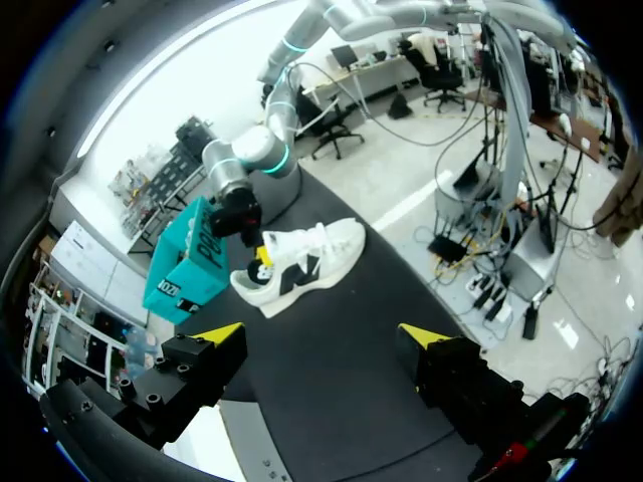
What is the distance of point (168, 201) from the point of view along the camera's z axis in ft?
7.680

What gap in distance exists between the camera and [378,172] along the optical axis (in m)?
1.819

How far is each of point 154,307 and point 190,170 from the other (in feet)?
8.479

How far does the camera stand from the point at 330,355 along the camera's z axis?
33.9 cm

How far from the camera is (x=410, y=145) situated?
1.879 metres

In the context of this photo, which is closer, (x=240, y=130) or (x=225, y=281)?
(x=225, y=281)

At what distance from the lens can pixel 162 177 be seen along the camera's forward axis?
2196mm

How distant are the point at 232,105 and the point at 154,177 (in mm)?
1503

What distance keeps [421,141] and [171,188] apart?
10.510 feet

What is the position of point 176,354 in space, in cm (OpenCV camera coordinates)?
(-5.6, 4.2, 5.9)

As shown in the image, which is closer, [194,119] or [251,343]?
[251,343]

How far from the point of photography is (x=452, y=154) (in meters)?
1.553

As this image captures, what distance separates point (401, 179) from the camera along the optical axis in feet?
5.370

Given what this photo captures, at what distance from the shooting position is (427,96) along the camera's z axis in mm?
2395

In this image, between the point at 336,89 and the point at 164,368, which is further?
the point at 336,89

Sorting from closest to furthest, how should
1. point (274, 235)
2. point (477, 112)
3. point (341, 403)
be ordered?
point (341, 403) → point (274, 235) → point (477, 112)

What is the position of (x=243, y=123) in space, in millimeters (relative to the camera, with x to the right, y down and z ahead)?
(-1166, -1832, 2610)

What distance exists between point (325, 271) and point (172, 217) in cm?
327.7

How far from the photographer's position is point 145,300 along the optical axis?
468 mm

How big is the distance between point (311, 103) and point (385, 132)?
0.958 metres

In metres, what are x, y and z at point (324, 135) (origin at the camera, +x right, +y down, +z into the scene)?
(0.023, -1.514, 2.607)

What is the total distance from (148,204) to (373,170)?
127.82 inches

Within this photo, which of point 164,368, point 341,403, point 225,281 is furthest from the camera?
point 225,281
